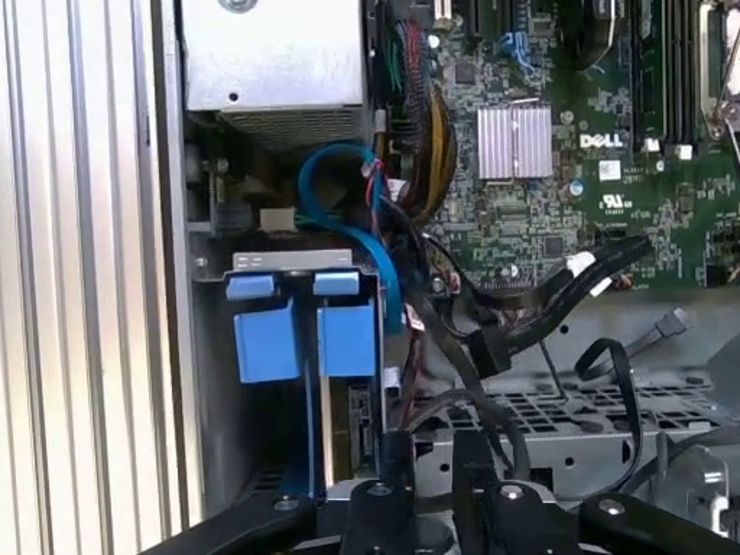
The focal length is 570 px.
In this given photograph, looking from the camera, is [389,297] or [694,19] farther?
[694,19]

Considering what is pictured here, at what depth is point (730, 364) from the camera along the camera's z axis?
0.977 feet

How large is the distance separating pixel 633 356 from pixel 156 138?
0.980 ft

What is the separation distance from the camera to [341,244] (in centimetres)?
26.3

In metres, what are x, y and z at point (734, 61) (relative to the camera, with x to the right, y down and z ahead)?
(0.217, -0.129, 0.330)

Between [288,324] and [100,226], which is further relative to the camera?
[100,226]

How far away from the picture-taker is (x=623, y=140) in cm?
33.9

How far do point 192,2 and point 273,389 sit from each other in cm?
20.9

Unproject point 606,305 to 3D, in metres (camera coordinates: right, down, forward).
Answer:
(0.150, 0.018, 0.356)

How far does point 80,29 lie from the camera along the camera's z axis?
364 mm

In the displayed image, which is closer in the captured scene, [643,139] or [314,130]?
[314,130]

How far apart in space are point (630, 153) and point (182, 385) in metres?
0.286

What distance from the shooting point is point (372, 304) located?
21.5cm

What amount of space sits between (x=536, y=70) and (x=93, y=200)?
0.946ft

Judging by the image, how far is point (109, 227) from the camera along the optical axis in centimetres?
37.0

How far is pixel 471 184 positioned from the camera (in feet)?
1.122

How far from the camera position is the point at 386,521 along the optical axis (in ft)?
0.336

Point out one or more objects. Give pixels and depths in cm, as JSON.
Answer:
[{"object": "drive cage", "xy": [272, 262], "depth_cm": 21.2}, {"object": "motherboard", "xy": [574, 158], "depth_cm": 34.0}]
